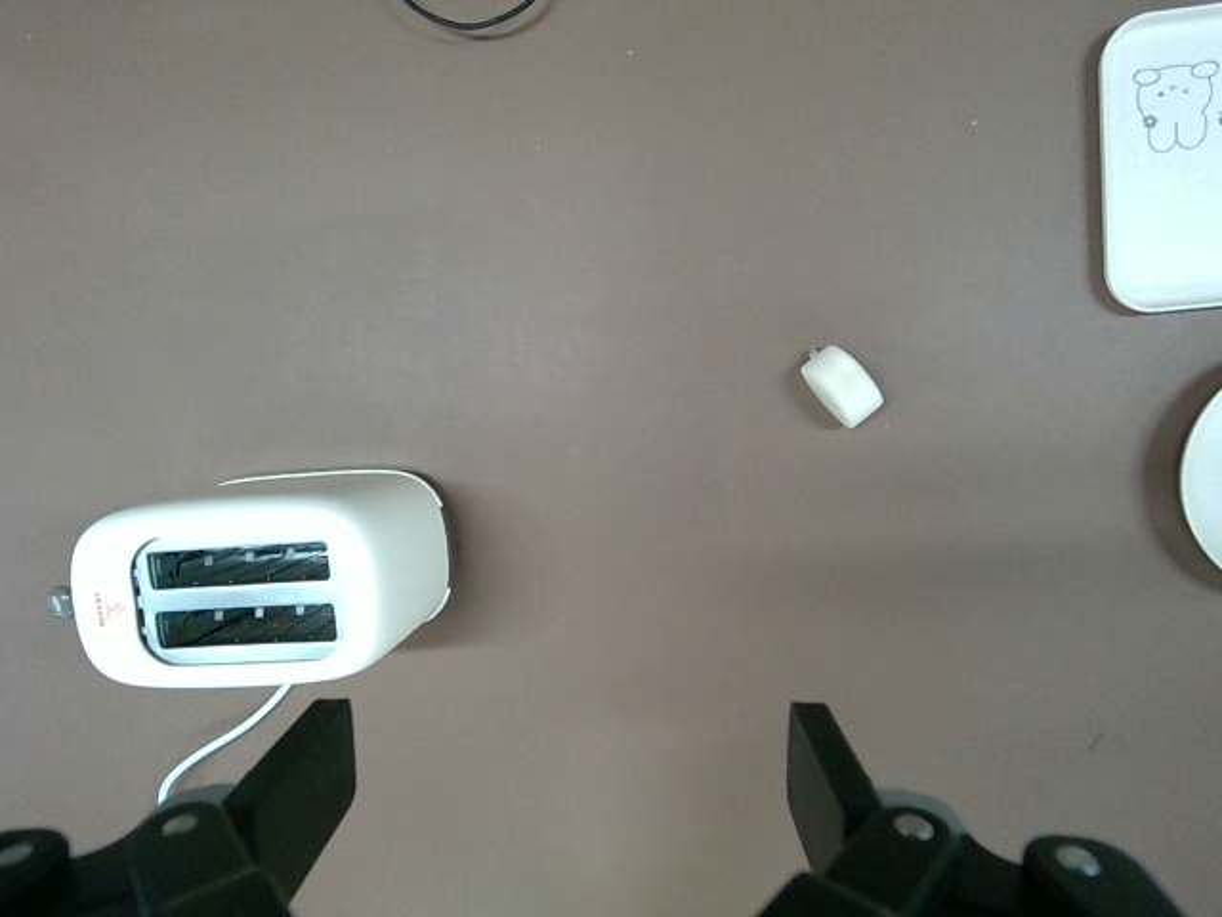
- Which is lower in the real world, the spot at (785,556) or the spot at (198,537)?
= spot at (785,556)
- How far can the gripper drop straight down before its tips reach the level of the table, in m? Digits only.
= 0.461
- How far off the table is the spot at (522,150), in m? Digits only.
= 0.000
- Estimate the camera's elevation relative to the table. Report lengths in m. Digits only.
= 0.618
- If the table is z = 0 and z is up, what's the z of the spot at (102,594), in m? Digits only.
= 0.161
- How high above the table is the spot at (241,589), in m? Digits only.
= 0.136
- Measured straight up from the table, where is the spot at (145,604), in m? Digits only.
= 0.154
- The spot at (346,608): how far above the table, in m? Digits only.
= 0.163
